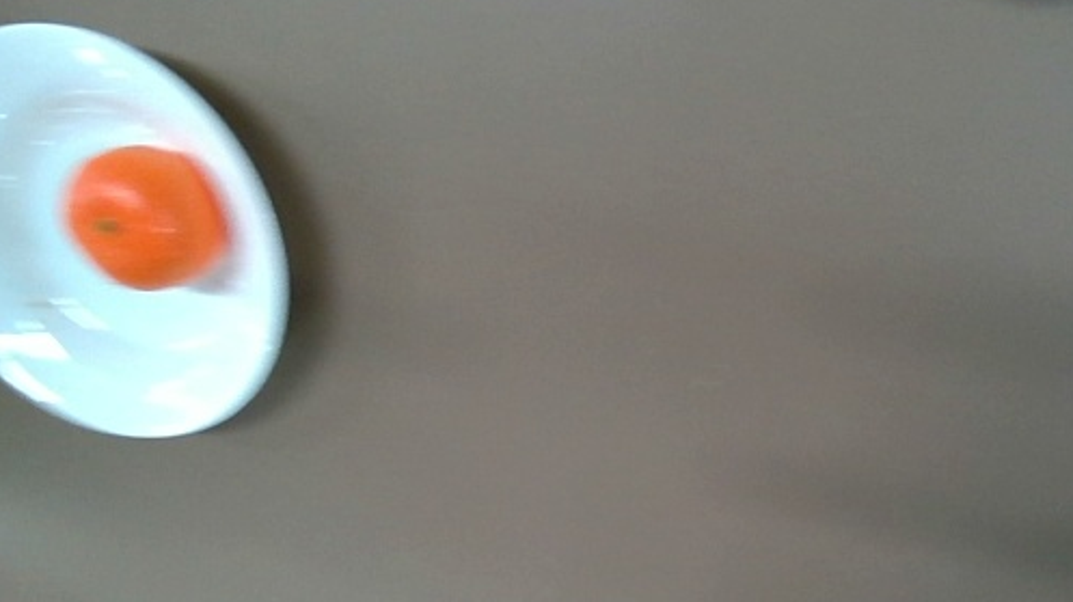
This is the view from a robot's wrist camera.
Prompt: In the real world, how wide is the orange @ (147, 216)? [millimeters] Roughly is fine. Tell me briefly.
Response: Maybe 70 mm.

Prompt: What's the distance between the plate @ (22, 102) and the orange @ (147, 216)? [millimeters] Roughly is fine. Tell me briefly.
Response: Roughly 113 mm.

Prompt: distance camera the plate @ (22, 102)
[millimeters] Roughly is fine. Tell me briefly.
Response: About 443 mm from the camera.

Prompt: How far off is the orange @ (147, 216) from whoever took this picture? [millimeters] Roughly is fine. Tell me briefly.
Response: 412 mm.

